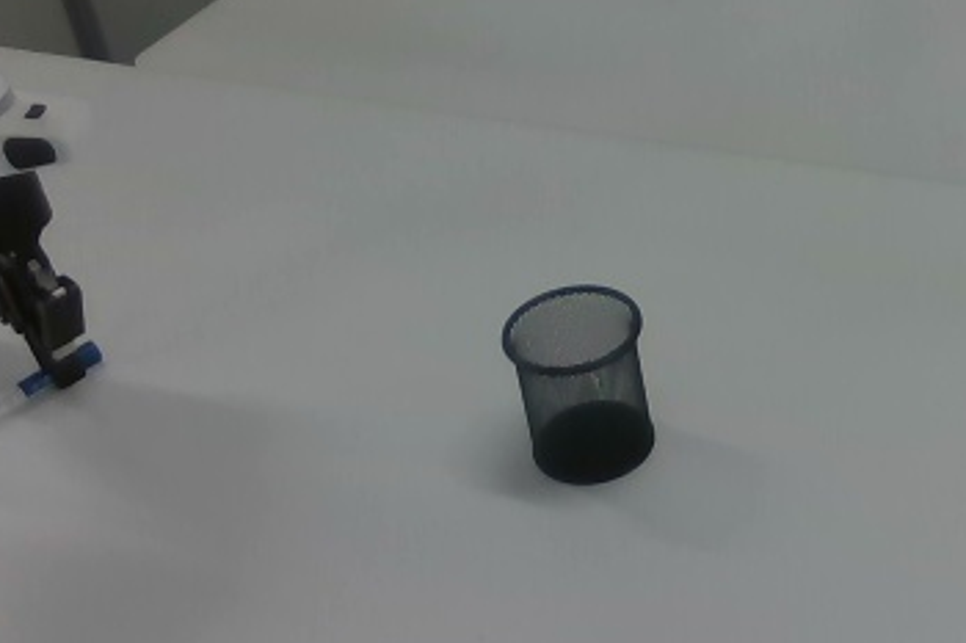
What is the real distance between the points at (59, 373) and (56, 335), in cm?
5.5
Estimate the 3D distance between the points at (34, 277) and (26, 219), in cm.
4.2
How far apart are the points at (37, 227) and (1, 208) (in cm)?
3.2
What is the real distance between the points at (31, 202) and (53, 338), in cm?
9.9
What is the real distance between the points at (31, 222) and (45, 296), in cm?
5.4
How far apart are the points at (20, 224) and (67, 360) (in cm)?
12.0
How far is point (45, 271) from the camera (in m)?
1.188
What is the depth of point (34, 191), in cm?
118.5
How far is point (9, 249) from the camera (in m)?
1.173
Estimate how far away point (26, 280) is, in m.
1.183
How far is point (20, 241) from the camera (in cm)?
117.5
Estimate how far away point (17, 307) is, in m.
1.205
